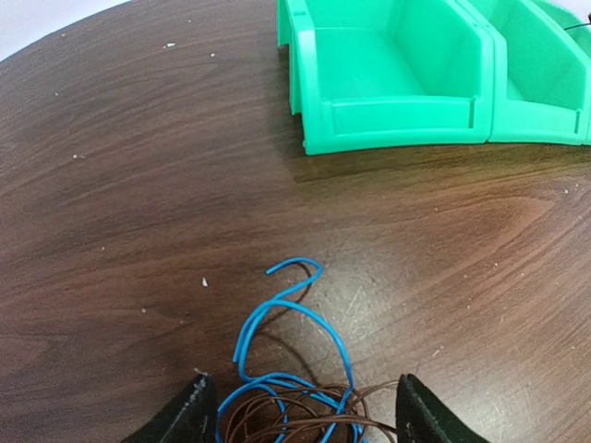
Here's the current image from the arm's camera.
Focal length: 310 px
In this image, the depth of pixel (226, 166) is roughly 0.19 meters.
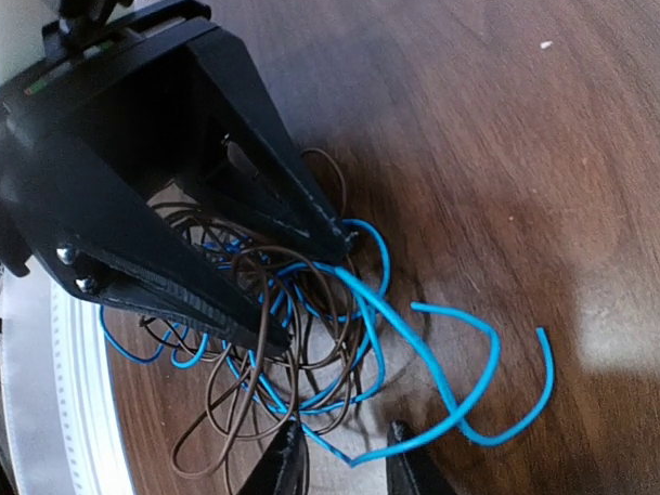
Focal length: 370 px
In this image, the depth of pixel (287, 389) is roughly 0.13 meters.
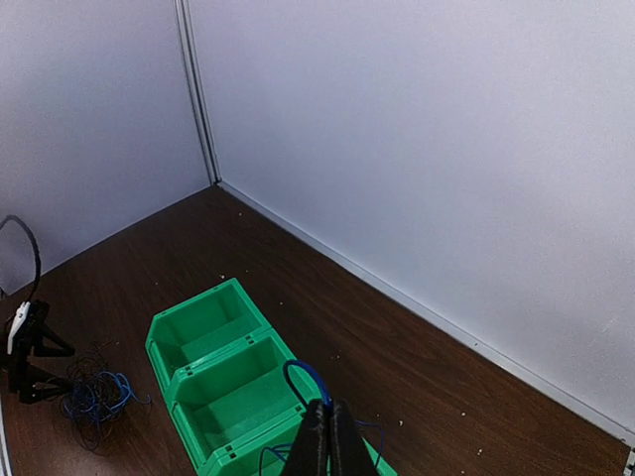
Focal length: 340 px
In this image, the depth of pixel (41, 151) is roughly 0.59 meters.
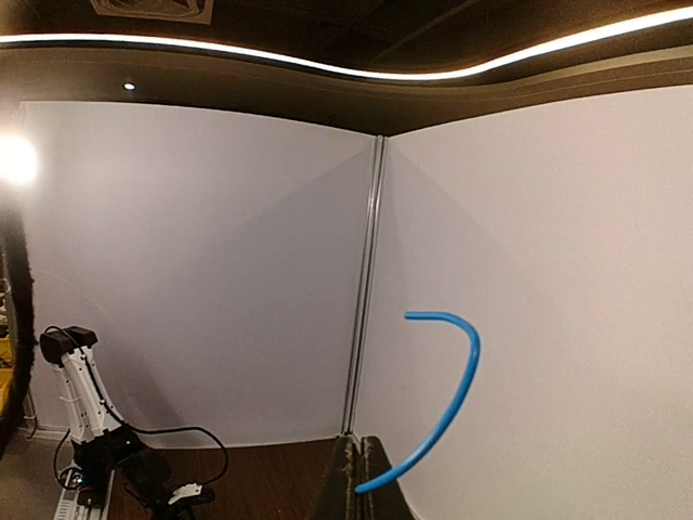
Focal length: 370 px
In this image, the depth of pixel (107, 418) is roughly 0.56 meters.
